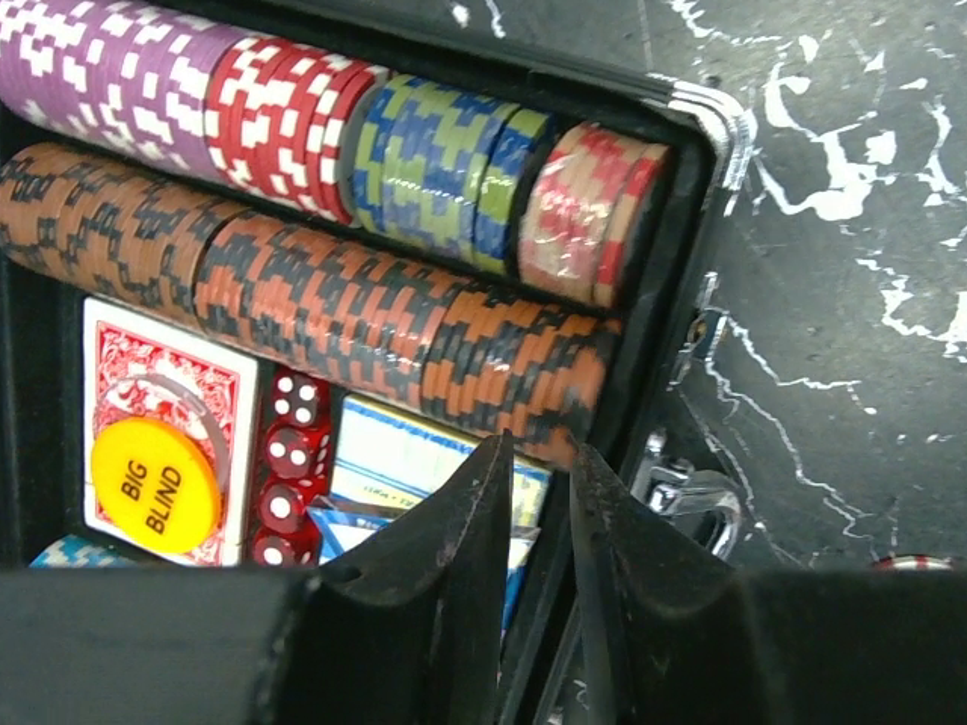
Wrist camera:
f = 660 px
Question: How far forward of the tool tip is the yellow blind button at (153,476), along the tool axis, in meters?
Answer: 0.026

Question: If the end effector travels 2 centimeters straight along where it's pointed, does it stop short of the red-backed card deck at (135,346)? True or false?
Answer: True

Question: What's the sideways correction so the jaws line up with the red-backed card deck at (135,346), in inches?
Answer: 5.1 left

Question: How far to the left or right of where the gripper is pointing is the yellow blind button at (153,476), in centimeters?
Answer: 12.6 left

